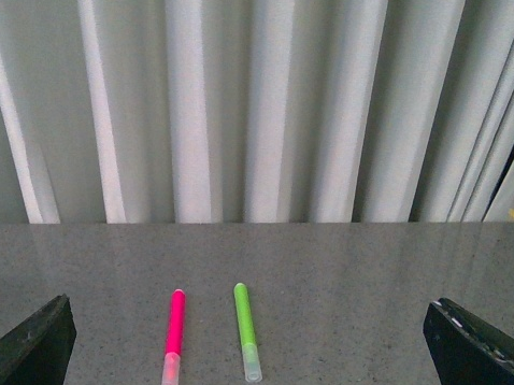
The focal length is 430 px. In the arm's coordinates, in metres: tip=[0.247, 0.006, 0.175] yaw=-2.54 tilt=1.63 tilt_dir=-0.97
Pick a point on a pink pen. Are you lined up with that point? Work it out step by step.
Pink pen: pixel (174, 340)
Spot straight below the gripper: below the image
Gap right in the image ~ -0.048 m
Gap up in the image ~ 0.253 m
Image right, in the arm's axes = (cos(yaw), sin(yaw)) = (cos(-2.54), sin(-2.54)) = (-0.824, -0.566)
Image up, in the arm's axes = (-sin(yaw), cos(yaw)) = (0.566, -0.824)
Move = gap right * image right + gap up * image up = -0.048 * (-0.824, -0.566) + 0.253 * (0.566, -0.824) = (0.183, -0.181) m
New position = tip + move = (0.247, 0.006) + (0.183, -0.181) = (0.430, -0.175) m
Distance to move = sqrt(0.183**2 + (-0.181)**2) = 0.257 m
Lined up (within 0.02 m)? 0.257 >= 0.02, so no
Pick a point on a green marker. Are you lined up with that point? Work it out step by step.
Green marker: pixel (251, 356)
Spot straight below the gripper: below the image
Gap right in the image ~ 0.028 m
Gap up in the image ~ 0.231 m
Image right, in the arm's axes = (cos(yaw), sin(yaw)) = (cos(-2.54), sin(-2.54)) = (-0.824, -0.566)
Image up, in the arm's axes = (-sin(yaw), cos(yaw)) = (0.566, -0.824)
Move = gap right * image right + gap up * image up = 0.028 * (-0.824, -0.566) + 0.231 * (0.566, -0.824) = (0.108, -0.206) m
New position = tip + move = (0.247, 0.006) + (0.108, -0.206) = (0.355, -0.200) m
Distance to move = sqrt(0.108**2 + (-0.206)**2) = 0.233 m
Lined up (within 0.02 m)? 0.233 >= 0.02, so no
